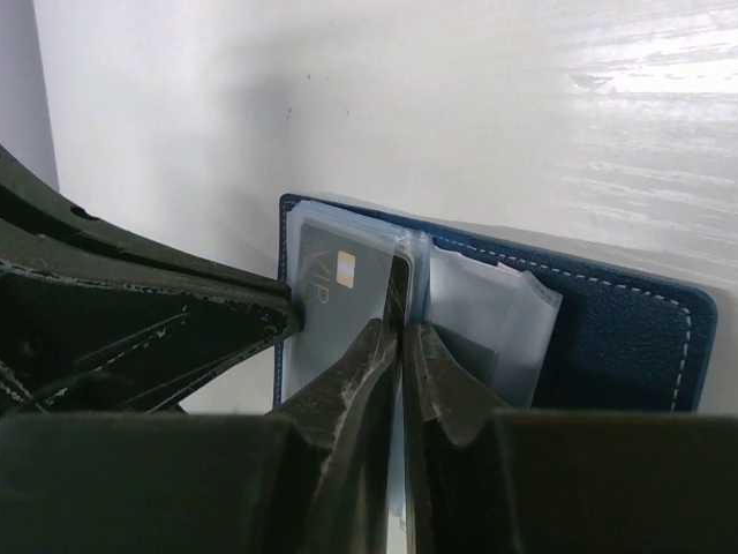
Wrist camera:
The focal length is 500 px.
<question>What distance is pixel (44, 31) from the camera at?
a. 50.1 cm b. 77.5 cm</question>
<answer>a</answer>
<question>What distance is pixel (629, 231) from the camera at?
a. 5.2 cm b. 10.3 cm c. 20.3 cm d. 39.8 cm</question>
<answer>b</answer>
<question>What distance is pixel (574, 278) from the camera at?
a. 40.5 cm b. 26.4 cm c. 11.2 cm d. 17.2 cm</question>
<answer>c</answer>
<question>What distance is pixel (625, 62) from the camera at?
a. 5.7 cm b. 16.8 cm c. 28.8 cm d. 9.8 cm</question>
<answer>d</answer>
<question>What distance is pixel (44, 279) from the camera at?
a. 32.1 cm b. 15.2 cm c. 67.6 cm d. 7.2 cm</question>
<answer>b</answer>
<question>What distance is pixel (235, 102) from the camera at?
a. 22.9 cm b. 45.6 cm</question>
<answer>a</answer>
